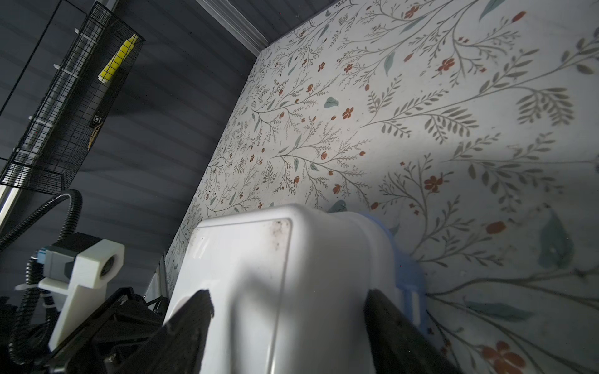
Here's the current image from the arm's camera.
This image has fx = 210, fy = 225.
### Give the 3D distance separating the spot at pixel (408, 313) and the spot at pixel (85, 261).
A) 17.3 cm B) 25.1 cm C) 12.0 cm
B

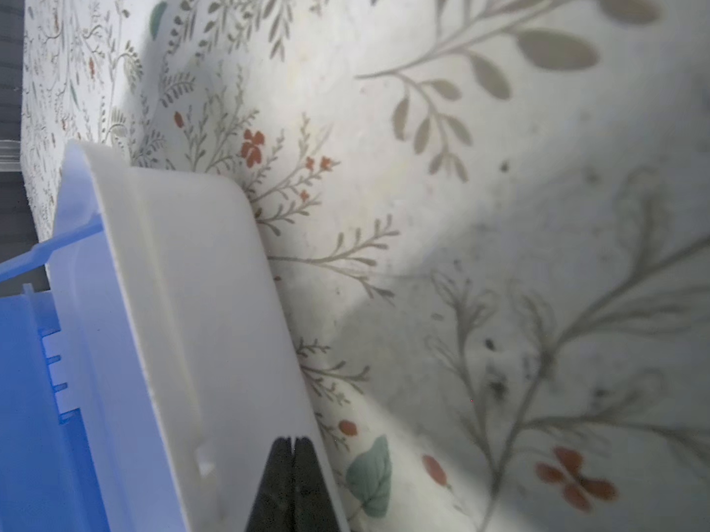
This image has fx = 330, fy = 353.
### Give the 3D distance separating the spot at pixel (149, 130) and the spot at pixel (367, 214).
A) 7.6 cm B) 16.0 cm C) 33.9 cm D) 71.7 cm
B

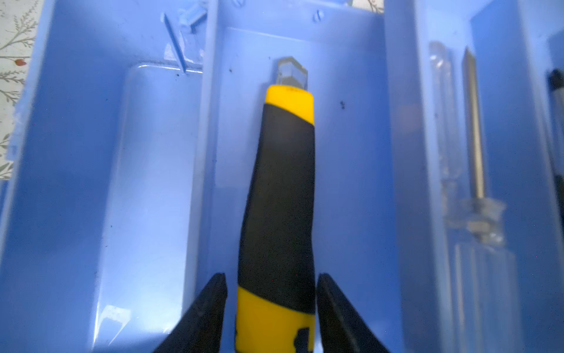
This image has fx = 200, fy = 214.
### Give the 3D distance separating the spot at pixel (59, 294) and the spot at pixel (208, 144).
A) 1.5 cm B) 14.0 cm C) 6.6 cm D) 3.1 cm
B

